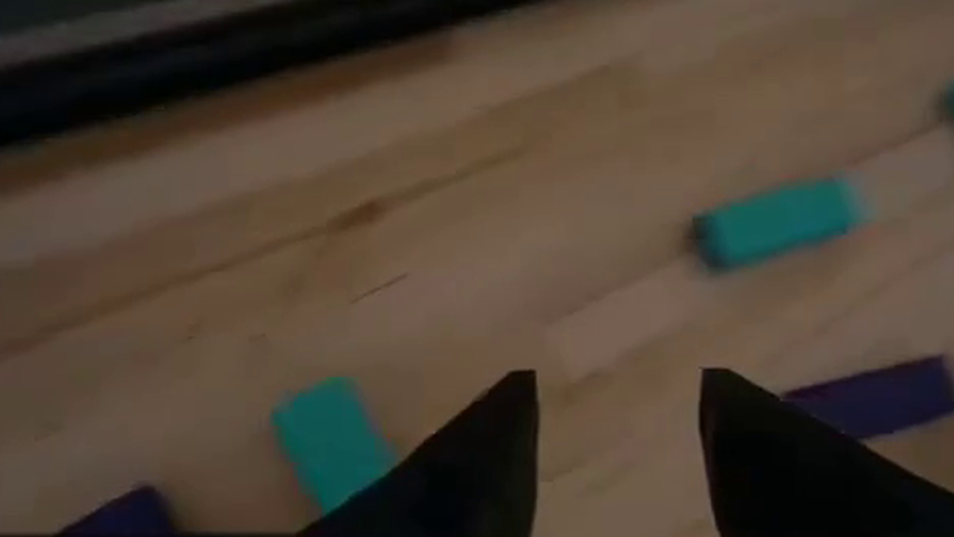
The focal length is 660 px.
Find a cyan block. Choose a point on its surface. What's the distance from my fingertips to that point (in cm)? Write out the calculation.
Where the fingertips would meet: pixel (618, 401), depth ≈ 11.0 cm
Cyan block: pixel (327, 444), depth ≈ 19.3 cm
Ahead = object depth - fingertip depth = 19.3 - 11.0 = 8.3 cm
Right of the fingertips ≈ -7.8 cm
Down from the fingertips ≈ 2.8 cm
Total distance = √(ahead² + right² + down²) = √(8.3² + (-7.8)² + 2.8²) = 11.7 cm
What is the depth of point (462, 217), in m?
0.24
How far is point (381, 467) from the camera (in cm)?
19.6
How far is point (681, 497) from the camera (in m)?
0.23
